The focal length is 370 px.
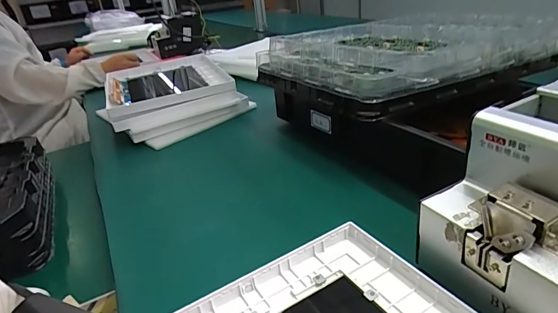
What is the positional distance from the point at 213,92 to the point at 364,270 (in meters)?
0.56

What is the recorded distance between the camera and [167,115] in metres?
0.77

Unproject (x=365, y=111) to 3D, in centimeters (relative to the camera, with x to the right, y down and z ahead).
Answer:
(11.0, -5.8, 47.2)

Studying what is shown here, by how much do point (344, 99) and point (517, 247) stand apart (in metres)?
0.28

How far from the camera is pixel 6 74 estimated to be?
45.24 inches

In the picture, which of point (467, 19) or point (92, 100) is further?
point (92, 100)

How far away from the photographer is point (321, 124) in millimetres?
618

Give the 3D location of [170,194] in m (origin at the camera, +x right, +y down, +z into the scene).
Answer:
(-0.251, 0.087, 0.861)

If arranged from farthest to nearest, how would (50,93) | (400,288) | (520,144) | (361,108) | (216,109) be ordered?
(50,93), (216,109), (361,108), (400,288), (520,144)

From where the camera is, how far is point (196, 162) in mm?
806

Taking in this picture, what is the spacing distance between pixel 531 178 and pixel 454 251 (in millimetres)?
81

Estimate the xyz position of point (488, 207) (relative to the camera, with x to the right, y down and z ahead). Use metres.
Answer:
(0.159, 0.039, 0.282)

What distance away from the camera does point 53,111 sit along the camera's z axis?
138.3 cm

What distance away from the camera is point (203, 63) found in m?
1.08

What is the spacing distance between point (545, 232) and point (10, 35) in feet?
4.78

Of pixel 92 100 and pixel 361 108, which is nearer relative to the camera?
pixel 361 108

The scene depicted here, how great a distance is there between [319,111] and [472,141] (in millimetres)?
297

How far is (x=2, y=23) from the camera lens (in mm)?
1197

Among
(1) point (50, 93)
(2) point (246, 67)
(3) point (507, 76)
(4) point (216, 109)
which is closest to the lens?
(3) point (507, 76)

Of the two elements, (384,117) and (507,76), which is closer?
(384,117)

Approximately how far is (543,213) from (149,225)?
828 mm

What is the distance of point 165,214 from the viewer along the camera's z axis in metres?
0.90

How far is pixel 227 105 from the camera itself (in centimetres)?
82.5
